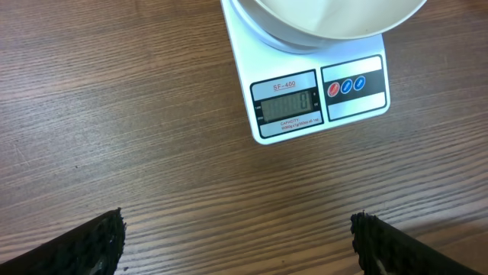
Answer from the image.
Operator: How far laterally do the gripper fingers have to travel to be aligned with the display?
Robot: Just about 4.1 cm to the right.
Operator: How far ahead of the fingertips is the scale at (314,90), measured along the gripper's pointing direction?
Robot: That'd be 17.1 cm.
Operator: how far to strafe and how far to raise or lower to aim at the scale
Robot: Shift 7.0 cm to the right and 0.7 cm up.
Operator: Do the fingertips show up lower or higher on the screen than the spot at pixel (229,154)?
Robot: In the picture, the fingertips appear lower than the spot at pixel (229,154).
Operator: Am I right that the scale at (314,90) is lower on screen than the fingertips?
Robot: No.
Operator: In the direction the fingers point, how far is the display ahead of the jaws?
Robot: It's 16.2 cm.
